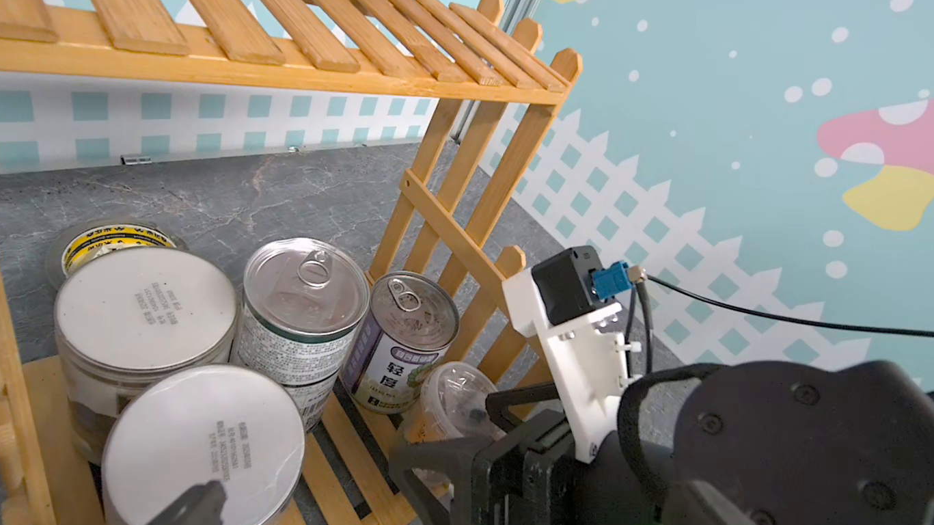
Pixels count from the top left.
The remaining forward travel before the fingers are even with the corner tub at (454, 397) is 19 centimeters.
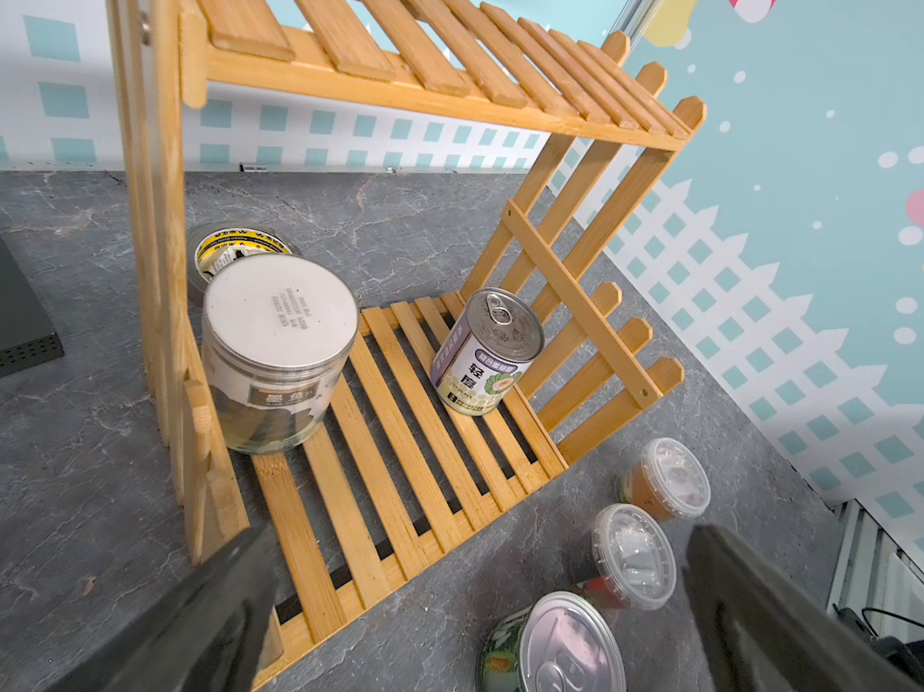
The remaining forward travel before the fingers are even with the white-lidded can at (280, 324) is 15 centimeters.
